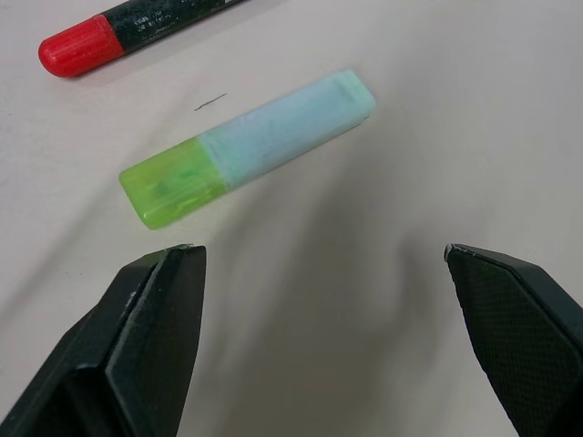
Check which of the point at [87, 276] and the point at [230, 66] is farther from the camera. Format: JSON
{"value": "point at [230, 66]"}
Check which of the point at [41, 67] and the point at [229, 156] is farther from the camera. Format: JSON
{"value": "point at [41, 67]"}
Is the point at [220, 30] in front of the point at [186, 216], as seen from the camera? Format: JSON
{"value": false}
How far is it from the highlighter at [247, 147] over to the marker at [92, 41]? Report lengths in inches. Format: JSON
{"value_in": 3.1}
